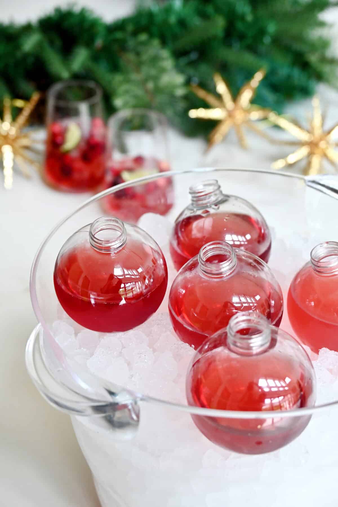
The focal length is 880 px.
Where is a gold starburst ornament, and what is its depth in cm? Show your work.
Pixel: (231, 108)
Endpoints: (190, 118), (269, 109)
Size in pixels = sqrt((269 - 190)^2 + (118 - 109)^2) = 80 px
True size: about 8.4 cm
Depth = focal length * true size / size in pixels = 880 * 8.4 / 80 = 92.4 cm
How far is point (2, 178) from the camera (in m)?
0.930
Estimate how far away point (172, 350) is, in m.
0.566
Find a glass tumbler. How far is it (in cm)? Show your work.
Pixel: (137, 163)
Endpoints: (135, 222), (138, 109)
Size in pixels = sqrt((138 - 135)^2 + (222 - 109)^2) = 113 px
True size: about 11.4 cm
Depth = focal length * true size / size in pixels = 880 * 11.4 / 113 = 88.8 cm
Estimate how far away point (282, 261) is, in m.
0.640
